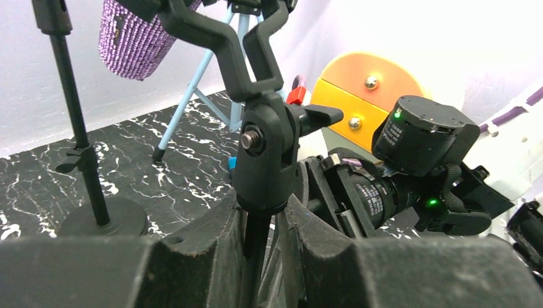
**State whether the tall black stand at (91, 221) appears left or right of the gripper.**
left

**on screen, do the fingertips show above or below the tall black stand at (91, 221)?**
above

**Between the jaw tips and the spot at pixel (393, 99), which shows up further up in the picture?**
the spot at pixel (393, 99)

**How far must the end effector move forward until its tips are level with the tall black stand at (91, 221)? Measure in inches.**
3.6

